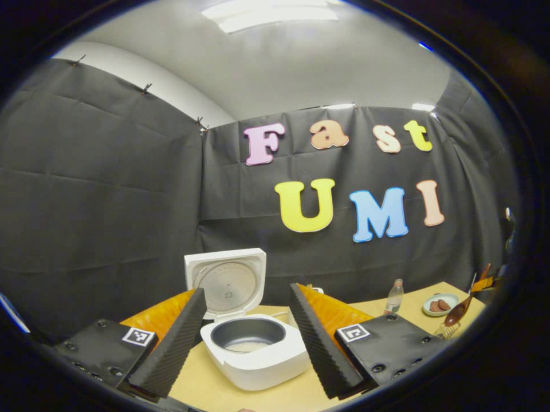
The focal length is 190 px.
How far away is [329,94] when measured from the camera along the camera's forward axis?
8.092 feet

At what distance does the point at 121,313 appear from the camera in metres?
0.462

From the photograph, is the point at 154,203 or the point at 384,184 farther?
the point at 384,184

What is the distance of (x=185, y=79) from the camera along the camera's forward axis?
2.062 meters

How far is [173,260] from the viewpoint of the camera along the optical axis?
33.98 inches

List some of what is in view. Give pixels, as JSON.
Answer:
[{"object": "lid-up cooker", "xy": [253, 349]}]

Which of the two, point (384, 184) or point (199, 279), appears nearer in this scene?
point (199, 279)

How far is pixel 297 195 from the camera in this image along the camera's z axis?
3.338 ft

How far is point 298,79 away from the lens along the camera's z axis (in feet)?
7.201

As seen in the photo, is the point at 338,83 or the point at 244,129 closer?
the point at 244,129

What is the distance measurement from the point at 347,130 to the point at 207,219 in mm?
1145

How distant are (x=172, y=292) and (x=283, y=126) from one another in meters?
1.378

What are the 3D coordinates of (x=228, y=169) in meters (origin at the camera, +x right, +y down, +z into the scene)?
(-0.309, -0.285, 1.181)

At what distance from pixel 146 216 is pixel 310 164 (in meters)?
0.976

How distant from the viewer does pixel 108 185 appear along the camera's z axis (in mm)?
549

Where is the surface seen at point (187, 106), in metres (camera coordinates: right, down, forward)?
(-1.250, -1.750, 2.174)

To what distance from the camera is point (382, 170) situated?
947mm

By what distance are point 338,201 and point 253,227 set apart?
514 mm
